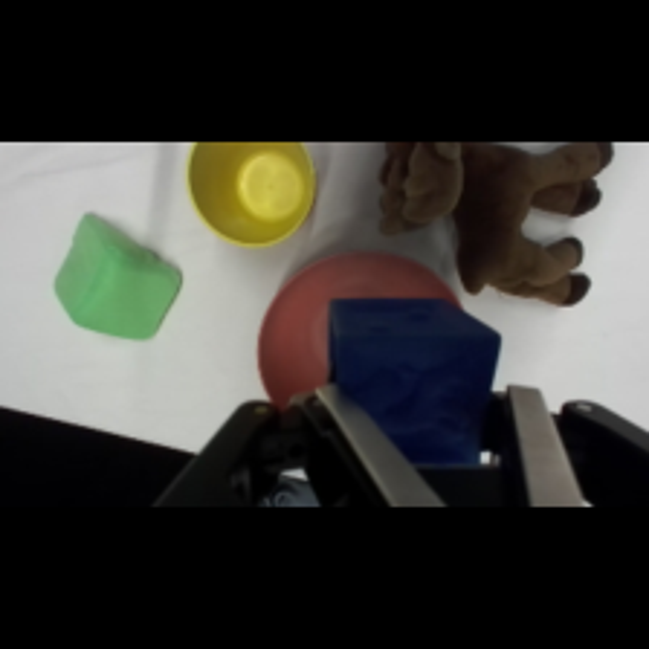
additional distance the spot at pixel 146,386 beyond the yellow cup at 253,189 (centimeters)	7.1
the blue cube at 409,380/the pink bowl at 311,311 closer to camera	blue cube
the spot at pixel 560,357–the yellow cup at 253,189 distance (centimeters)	33.6
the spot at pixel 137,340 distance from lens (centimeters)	35.0
